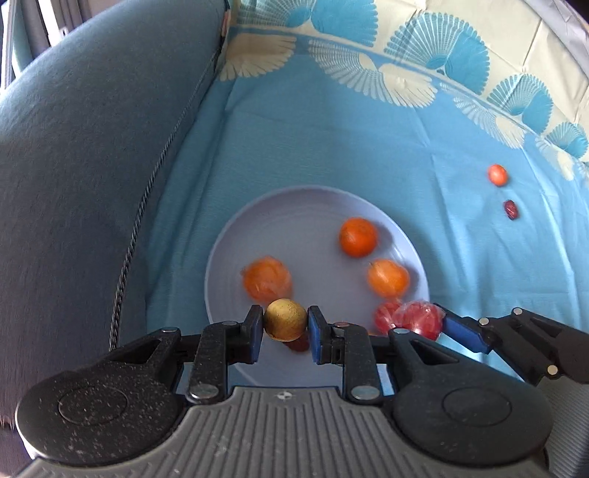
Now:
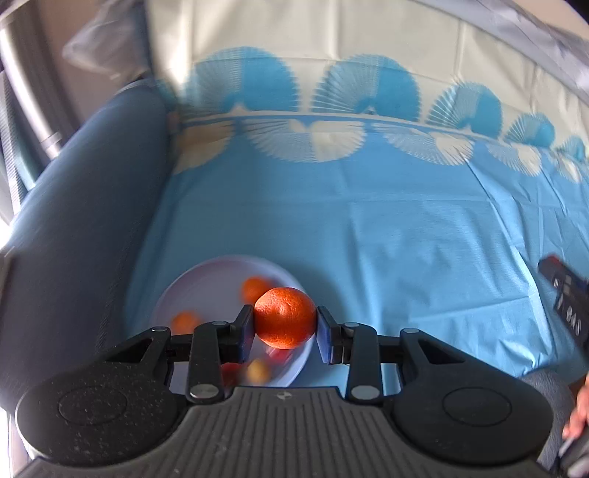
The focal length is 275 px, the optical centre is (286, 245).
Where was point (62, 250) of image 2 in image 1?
[69, 137]
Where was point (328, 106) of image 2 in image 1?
[403, 52]
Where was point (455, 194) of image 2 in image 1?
[517, 176]
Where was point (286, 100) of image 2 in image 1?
[362, 33]
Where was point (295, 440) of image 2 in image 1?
on the gripper
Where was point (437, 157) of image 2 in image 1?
[498, 135]
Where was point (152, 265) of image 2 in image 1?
[196, 183]
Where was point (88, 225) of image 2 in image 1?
[116, 108]
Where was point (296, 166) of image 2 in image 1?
[373, 102]
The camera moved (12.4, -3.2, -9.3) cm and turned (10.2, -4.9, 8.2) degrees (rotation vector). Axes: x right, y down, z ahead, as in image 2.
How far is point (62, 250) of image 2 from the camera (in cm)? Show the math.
In image 1: (69, 137)
Lens distortion: too large to triangulate
Depth ≈ 24.1 cm
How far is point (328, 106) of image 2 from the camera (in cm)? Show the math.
In image 1: (403, 52)
Lens distortion: too large to triangulate
Depth ≈ 55.1 cm
